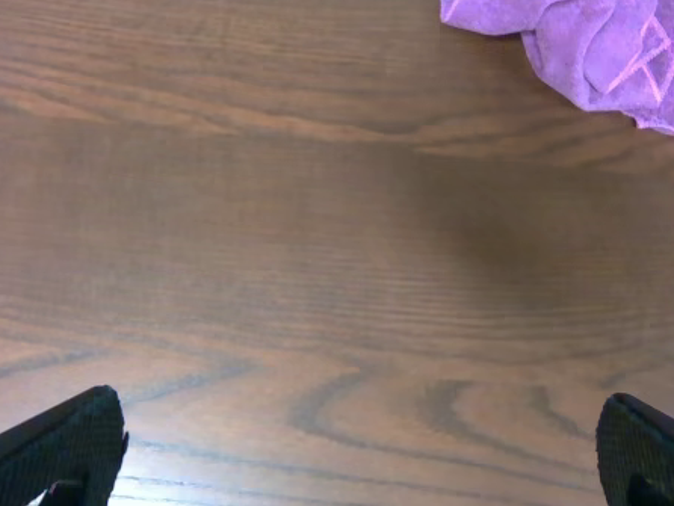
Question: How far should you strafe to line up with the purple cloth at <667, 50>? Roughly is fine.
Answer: 25 cm to the right

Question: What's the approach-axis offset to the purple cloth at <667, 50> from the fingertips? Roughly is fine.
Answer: 36 cm

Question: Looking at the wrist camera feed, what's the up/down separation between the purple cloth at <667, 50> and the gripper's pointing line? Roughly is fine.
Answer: 5 cm up

